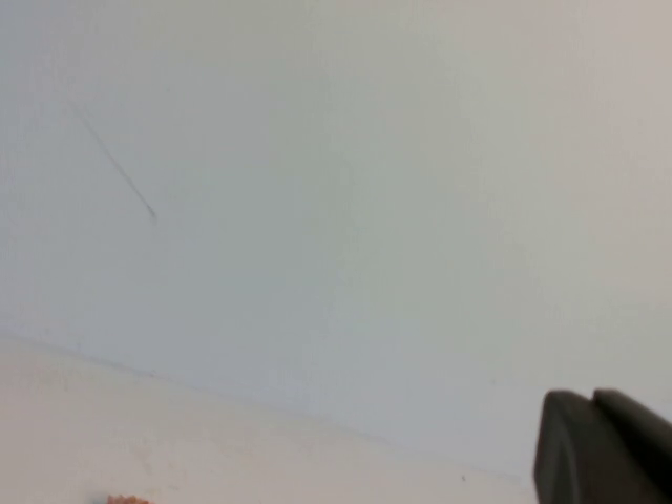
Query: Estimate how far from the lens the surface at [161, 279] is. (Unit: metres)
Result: Somewhere near 0.659 metres.
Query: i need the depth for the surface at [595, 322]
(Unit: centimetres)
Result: Somewhere near 66.2 centimetres.
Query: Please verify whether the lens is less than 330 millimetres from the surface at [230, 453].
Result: No.
